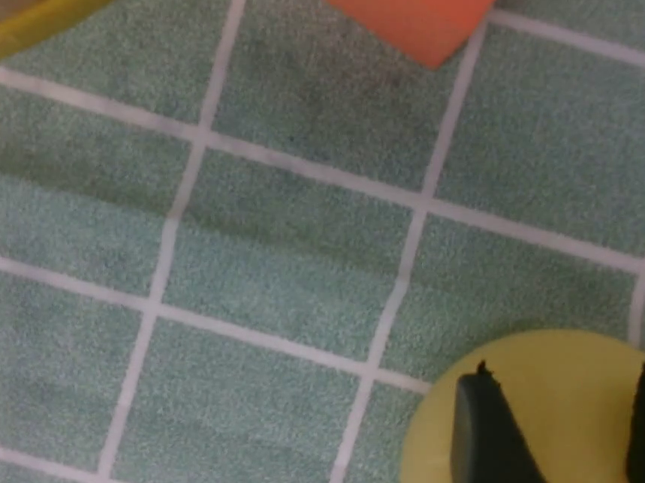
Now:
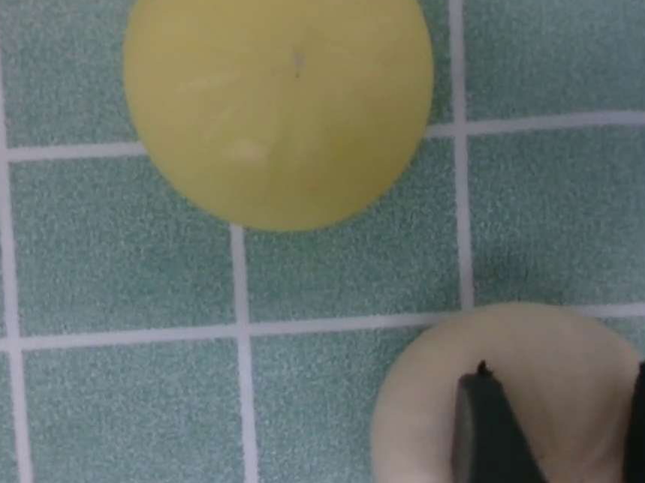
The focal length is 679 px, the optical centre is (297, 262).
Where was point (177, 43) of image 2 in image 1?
out of view
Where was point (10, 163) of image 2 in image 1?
out of view
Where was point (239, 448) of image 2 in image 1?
out of view
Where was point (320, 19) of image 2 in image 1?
out of view
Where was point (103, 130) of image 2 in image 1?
out of view
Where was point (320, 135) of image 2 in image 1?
out of view
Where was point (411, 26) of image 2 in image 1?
out of view
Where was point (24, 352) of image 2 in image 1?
out of view
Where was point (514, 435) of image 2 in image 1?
on the gripper
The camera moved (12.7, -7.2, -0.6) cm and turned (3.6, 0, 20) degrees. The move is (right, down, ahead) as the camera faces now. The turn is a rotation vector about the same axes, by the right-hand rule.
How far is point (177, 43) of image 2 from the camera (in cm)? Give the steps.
Match in image 1: out of view, so can't triangulate
Estimated depth ≈ 10.9 cm
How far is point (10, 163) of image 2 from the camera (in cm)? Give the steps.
Match in image 1: out of view, so can't triangulate
Estimated depth ≈ 14.3 cm
